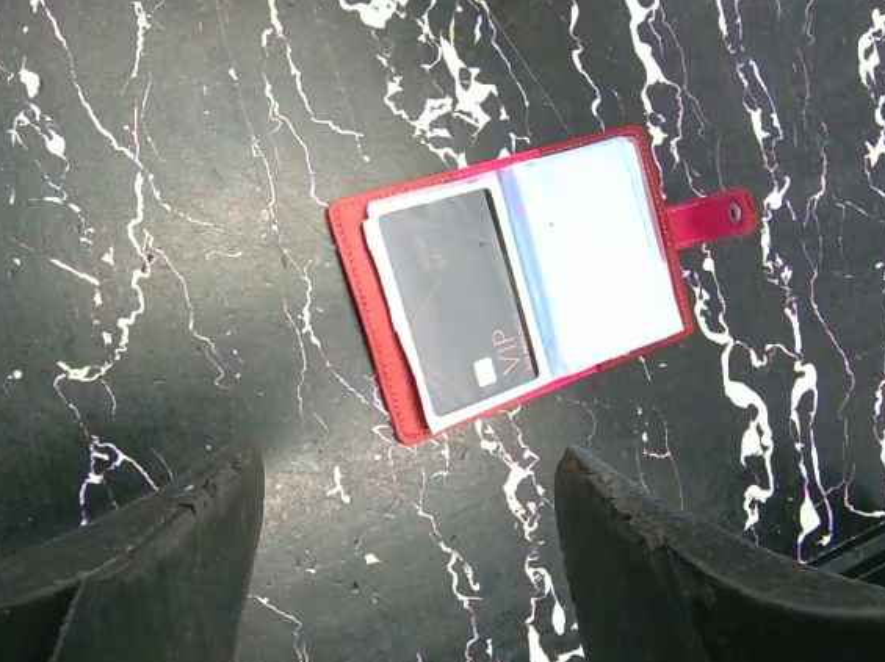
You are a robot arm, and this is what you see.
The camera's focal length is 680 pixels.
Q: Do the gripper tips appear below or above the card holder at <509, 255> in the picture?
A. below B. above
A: A
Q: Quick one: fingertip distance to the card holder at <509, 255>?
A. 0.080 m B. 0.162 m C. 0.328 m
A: B
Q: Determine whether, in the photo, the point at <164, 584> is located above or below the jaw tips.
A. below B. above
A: A
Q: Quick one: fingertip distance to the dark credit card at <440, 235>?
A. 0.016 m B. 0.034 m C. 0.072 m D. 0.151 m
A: D
